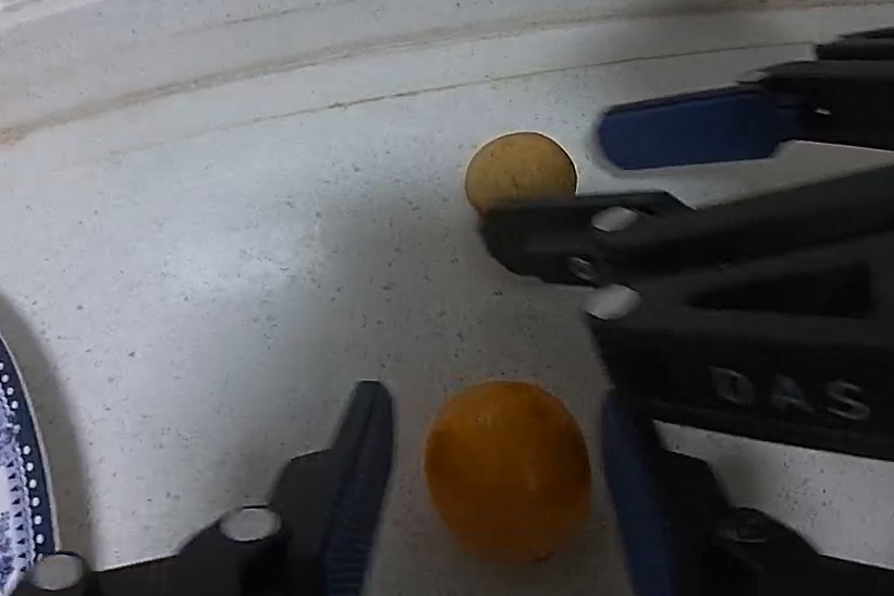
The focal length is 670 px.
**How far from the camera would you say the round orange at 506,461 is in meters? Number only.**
0.109

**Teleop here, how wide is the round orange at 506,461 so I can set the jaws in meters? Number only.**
0.029

